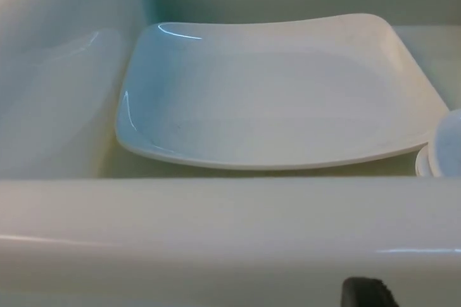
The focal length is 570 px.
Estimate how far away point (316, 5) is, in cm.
57.7
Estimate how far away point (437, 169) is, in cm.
32.3
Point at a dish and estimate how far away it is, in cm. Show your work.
Pixel: (289, 95)
Edge pixels: (120, 101), (432, 86)
Size in pixels = sqrt((432 - 120)^2 + (101 - 86)^2) = 312 px
Actual size: about 24.1 cm
Distance from the camera = focal length * actual size / size in pixels = 570 * 24.1 / 312 = 44.0 cm
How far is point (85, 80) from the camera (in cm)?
37.4
